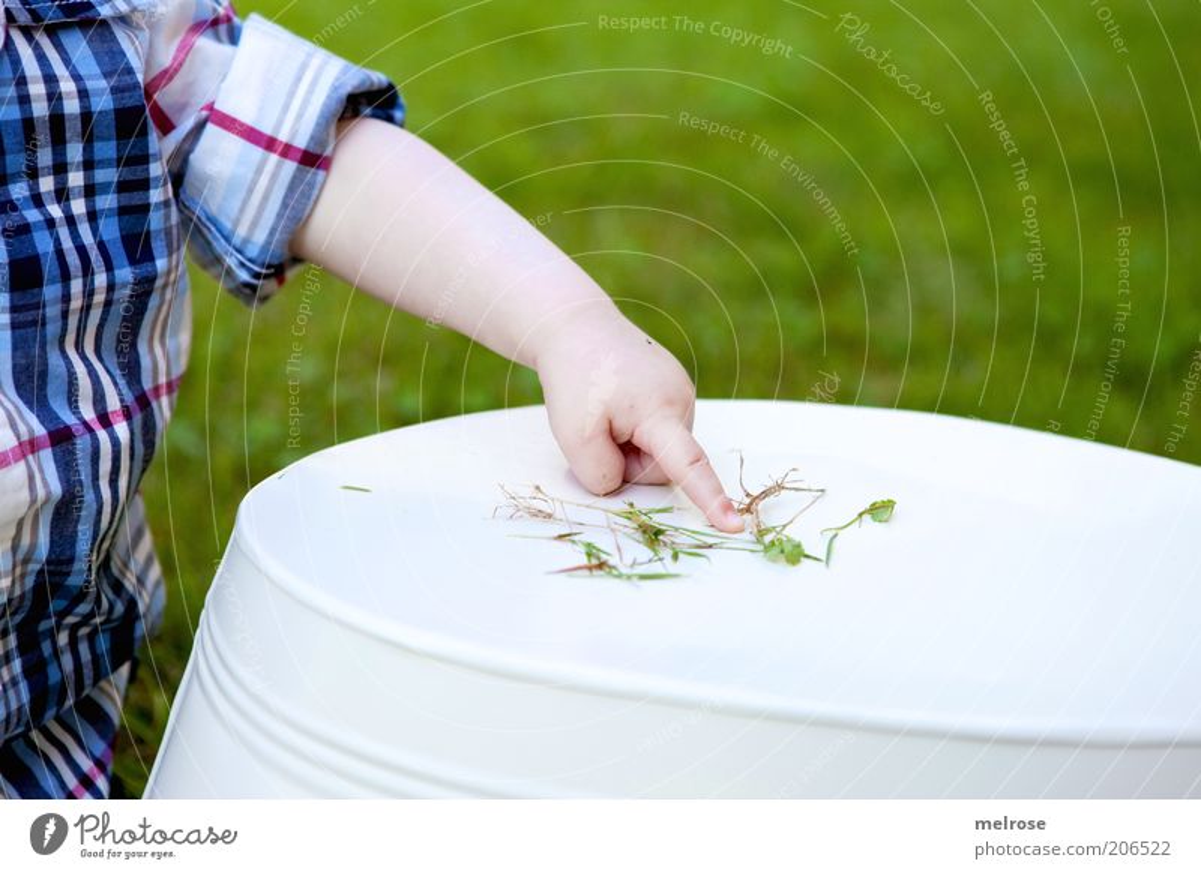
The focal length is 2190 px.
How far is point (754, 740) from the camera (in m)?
0.632
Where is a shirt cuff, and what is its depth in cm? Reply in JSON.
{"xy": [269, 152], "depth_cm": 82.7}
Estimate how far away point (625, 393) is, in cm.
77.6
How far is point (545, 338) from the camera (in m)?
0.794
